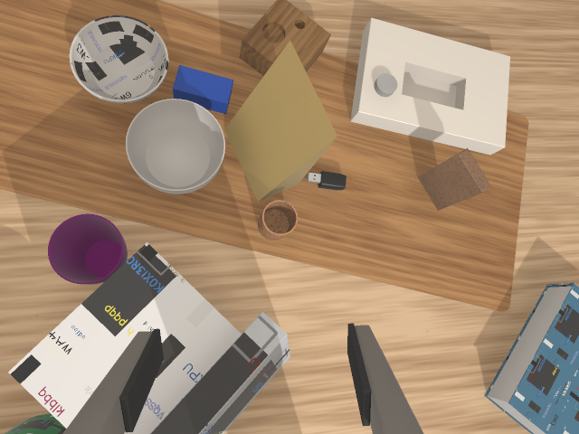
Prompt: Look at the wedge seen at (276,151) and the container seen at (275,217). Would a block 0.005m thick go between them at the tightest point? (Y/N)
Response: Y.

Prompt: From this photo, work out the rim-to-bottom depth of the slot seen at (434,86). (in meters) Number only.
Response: 0.018

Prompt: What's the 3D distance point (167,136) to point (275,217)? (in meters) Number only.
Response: 0.122

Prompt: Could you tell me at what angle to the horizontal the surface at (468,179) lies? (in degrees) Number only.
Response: 89

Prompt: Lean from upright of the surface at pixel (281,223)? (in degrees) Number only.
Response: 90

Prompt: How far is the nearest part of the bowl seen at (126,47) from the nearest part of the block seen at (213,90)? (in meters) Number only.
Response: 0.008

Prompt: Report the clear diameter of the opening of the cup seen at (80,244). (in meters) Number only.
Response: 0.047

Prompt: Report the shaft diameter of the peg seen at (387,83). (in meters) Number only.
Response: 0.021

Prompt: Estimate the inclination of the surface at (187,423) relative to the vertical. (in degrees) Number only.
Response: 74

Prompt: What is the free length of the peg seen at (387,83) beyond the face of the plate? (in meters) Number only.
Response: 0.008

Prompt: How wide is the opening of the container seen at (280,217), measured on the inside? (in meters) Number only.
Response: 0.028

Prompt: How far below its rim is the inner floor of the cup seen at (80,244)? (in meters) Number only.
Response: 0.070

